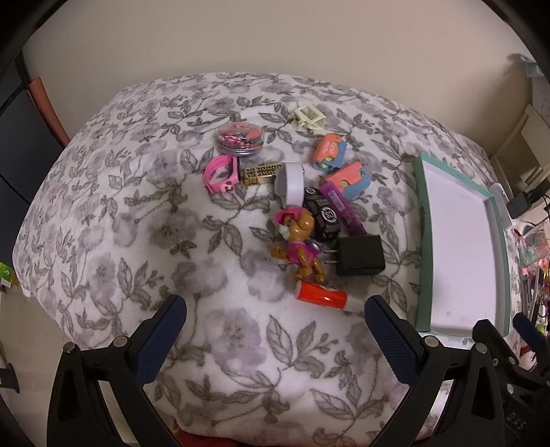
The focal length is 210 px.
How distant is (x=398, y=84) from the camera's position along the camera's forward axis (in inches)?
14.60

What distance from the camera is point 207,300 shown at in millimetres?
215

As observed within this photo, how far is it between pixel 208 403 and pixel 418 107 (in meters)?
0.743

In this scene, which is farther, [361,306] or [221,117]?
[221,117]

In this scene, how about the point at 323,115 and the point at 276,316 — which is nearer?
the point at 276,316

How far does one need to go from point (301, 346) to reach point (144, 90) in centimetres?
74.8

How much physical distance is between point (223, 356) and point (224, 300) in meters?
0.061

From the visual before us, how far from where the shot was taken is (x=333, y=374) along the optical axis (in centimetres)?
18.1

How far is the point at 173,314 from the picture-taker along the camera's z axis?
92 millimetres

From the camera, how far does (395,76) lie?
355 mm

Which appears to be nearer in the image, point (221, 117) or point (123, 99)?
point (221, 117)

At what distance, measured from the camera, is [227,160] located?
28.8 cm

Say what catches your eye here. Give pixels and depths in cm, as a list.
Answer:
- round tin [240,138]: 26.2 cm
- teal-rimmed white tray [426,241]: 22.9 cm
- white cap [290,182]: 22.5 cm
- red tube [321,296]: 19.6 cm
- purple bar [342,205]: 24.1 cm
- gold patterned block [261,174]: 26.7 cm

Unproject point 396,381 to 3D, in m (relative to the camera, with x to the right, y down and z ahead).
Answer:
(0.143, 0.169, 0.171)

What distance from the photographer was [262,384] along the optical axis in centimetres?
17.8

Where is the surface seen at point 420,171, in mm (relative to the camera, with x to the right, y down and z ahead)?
(238, -105, 273)

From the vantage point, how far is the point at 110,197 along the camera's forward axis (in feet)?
0.888

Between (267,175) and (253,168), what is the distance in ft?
0.072
